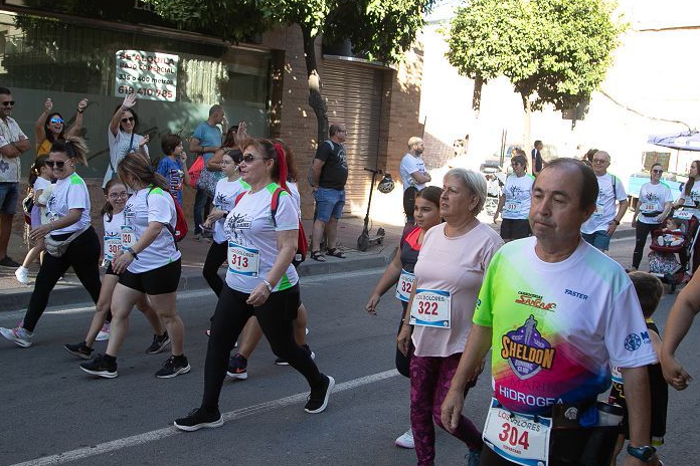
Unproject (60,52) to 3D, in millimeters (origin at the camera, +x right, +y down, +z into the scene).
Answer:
(-4456, -2781, 12153)

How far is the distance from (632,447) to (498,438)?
1.42 ft

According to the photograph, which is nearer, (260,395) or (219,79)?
(260,395)

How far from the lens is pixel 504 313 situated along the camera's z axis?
285 cm

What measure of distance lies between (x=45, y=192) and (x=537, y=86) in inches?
688

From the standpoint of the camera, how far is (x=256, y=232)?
497 centimetres

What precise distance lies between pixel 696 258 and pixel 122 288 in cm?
845

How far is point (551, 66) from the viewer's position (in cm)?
2083

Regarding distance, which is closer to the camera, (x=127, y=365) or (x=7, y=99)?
(x=127, y=365)

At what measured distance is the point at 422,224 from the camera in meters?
4.82

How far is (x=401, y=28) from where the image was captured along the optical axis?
12.1 metres

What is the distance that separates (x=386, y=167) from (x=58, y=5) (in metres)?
7.70

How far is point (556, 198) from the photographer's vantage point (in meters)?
2.75

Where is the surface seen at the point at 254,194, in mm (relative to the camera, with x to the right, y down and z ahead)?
(-601, -245, 5065)

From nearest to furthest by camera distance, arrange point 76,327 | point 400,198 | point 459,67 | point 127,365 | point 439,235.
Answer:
point 439,235 < point 127,365 < point 76,327 < point 400,198 < point 459,67

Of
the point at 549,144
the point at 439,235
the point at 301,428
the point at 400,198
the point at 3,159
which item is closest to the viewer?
the point at 439,235

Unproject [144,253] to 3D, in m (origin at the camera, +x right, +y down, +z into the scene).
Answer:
(-1.46, 0.15, 5.68)

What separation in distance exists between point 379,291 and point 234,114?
33.9ft

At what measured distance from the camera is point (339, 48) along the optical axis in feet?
51.2

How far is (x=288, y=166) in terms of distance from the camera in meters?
5.84

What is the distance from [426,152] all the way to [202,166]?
11841mm

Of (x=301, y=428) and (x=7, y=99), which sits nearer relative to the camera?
(x=301, y=428)

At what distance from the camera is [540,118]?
37.8 meters
